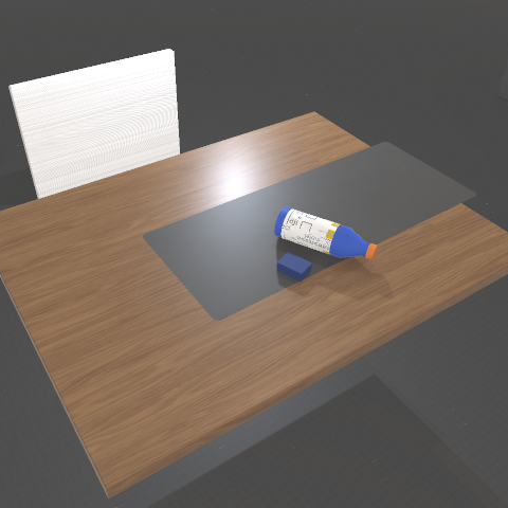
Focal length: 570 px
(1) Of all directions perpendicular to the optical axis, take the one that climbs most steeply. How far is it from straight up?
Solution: 41°.
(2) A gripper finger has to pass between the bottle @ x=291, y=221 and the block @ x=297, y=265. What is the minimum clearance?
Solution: 37 mm.
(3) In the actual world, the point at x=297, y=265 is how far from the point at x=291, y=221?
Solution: 95 mm.
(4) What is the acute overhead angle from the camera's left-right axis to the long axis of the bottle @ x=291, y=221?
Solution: 28°.
